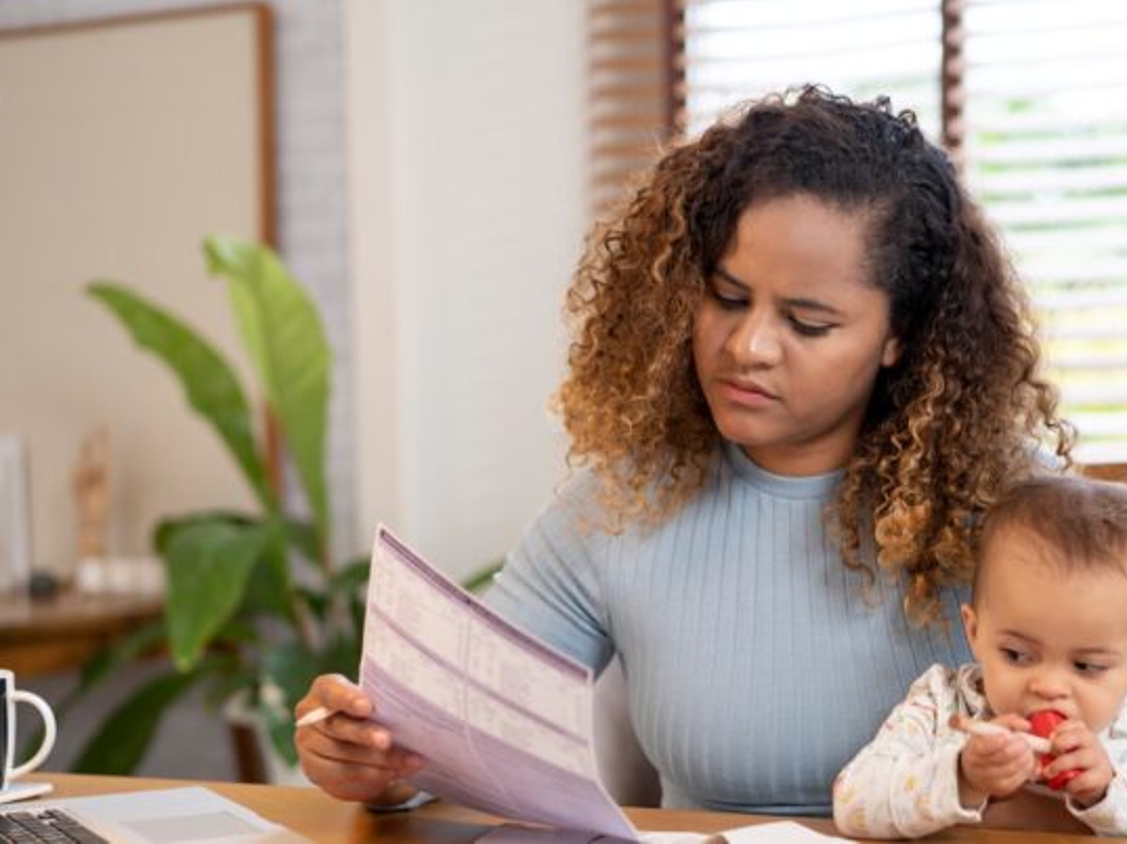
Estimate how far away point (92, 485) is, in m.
3.824
